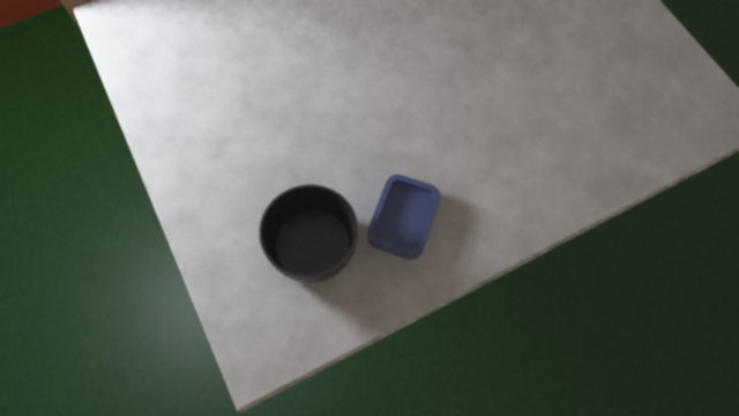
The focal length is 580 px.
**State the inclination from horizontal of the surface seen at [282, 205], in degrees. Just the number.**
84

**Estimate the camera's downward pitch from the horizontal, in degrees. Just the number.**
68

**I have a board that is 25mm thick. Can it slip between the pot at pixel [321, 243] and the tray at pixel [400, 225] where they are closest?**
no

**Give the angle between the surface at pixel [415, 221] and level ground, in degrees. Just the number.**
0

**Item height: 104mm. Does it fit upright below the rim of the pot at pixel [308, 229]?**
no

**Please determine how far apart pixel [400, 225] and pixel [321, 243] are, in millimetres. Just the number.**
117

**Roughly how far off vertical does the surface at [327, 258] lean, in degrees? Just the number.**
90

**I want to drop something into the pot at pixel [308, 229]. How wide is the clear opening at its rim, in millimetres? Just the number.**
126

